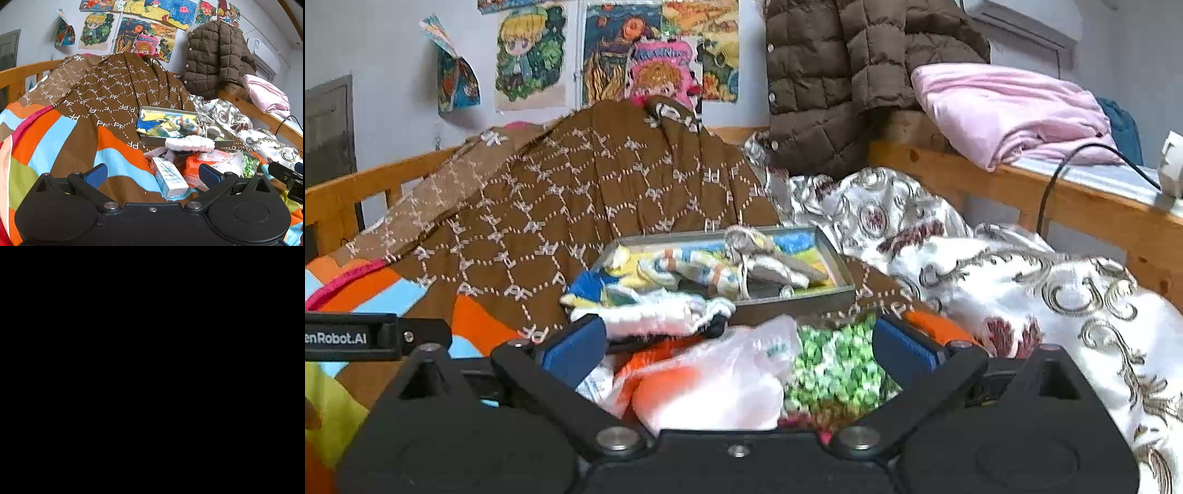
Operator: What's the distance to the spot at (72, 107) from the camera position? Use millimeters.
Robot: 371
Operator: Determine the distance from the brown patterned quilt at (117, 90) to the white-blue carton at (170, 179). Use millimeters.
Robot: 427
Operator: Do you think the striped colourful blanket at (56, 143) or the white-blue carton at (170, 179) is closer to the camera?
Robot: striped colourful blanket
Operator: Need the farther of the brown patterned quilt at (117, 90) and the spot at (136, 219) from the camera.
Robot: brown patterned quilt at (117, 90)
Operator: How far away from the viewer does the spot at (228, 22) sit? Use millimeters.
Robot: 1103
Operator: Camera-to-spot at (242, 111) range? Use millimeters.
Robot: 706
